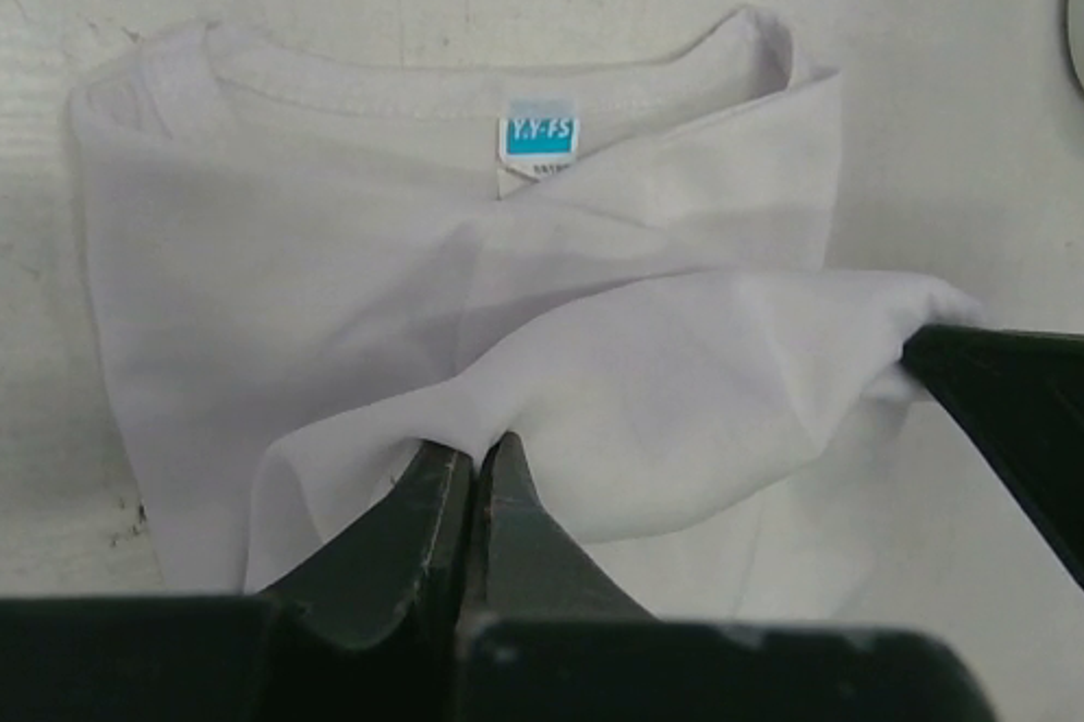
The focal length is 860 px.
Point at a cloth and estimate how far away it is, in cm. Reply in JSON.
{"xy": [323, 291], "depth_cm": 20.8}
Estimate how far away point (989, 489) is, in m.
0.417
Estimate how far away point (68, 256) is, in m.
0.179
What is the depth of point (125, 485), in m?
0.191
